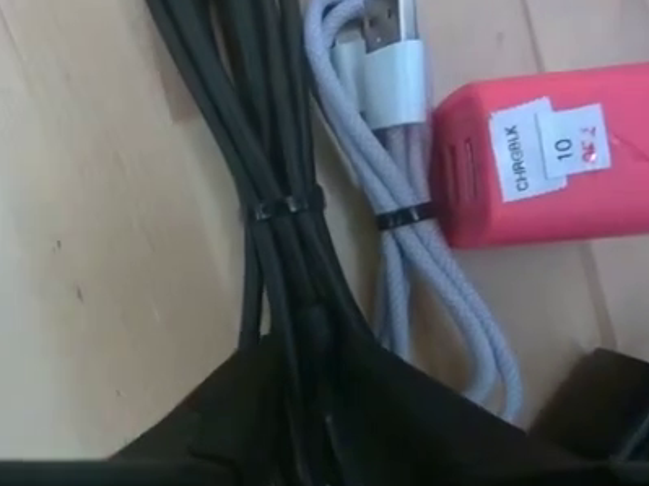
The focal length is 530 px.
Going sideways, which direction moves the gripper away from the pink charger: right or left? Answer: Left
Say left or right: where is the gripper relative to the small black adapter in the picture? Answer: Left
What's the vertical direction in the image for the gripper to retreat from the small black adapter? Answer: Up
